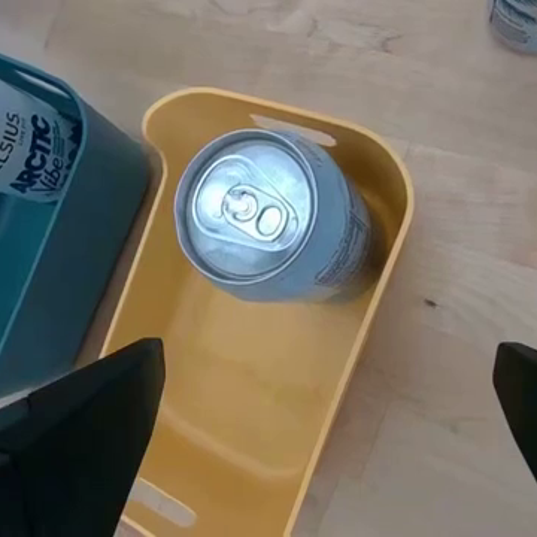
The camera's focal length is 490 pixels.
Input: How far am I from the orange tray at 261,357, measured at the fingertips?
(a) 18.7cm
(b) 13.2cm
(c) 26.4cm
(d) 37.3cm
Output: (a) 18.7cm
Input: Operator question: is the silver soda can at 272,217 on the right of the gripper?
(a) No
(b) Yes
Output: (a) No
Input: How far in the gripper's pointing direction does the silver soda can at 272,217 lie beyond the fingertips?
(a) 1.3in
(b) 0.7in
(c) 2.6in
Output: (c) 2.6in
